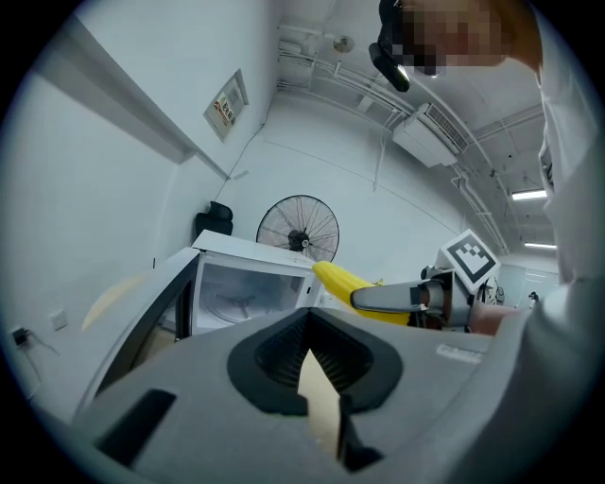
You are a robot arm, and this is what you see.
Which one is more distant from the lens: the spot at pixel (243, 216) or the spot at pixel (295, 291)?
spot at pixel (243, 216)

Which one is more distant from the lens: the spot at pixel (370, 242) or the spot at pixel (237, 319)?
spot at pixel (370, 242)

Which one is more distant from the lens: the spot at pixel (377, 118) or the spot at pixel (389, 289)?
spot at pixel (377, 118)

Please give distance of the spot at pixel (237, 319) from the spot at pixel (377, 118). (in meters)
2.91

